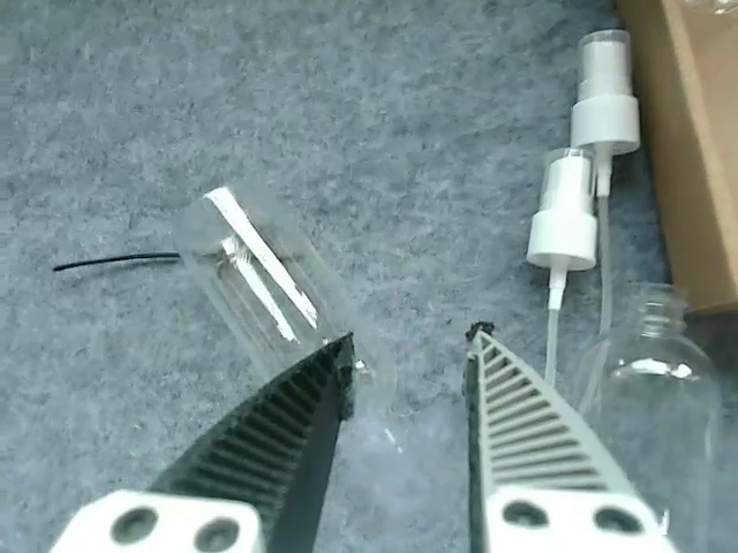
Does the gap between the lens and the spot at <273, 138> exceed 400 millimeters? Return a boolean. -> false
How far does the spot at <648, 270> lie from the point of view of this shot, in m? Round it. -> Somewhere near 0.19 meters.
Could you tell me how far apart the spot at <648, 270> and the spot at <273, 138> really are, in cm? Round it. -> Just about 16 centimeters.
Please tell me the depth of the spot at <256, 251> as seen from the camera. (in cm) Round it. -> Maybe 22 centimeters.
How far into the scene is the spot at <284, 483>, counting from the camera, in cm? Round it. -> Close to 9 centimeters.
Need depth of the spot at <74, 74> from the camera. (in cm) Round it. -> Maybe 25 centimeters.
